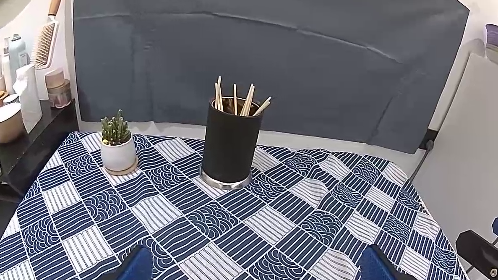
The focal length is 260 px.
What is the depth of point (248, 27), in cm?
55.2
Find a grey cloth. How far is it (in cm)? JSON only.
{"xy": [256, 27], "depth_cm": 55.6}
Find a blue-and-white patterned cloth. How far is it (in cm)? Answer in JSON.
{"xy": [239, 237], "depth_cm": 43.9}
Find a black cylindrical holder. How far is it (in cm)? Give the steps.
Location: (230, 142)
Endpoints: (205, 139), (255, 148)
Size in the image = √((255 - 205)² + (148 - 139)²) = 51 px
Physical size ≈ 10.0 cm
Depth = focal length × physical size / size in the image = 260 × 10.0 / 51 = 51.0 cm
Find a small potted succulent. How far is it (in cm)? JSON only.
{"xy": [118, 143], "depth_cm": 47.3}
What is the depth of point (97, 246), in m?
0.355
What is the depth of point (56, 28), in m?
0.395
